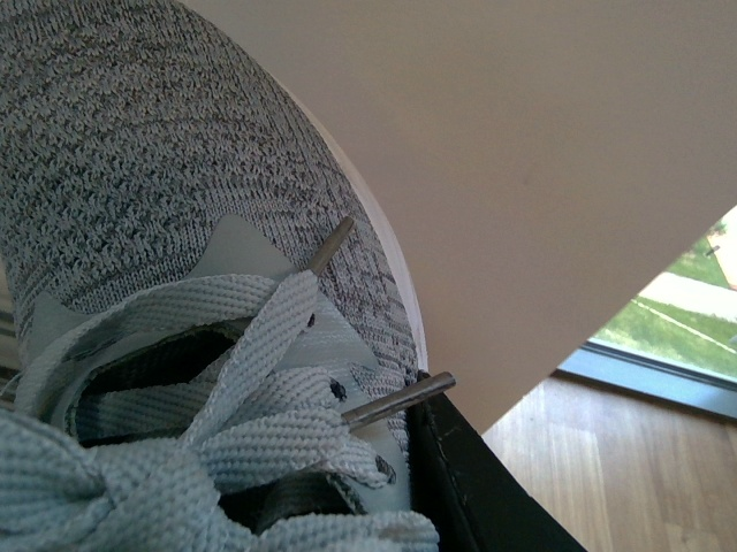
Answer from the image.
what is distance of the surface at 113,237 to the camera 88mm
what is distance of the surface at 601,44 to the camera 220mm
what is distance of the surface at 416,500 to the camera 72mm
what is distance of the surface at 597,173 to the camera 270mm
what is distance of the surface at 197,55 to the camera 108mm
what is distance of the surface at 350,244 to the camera 95mm
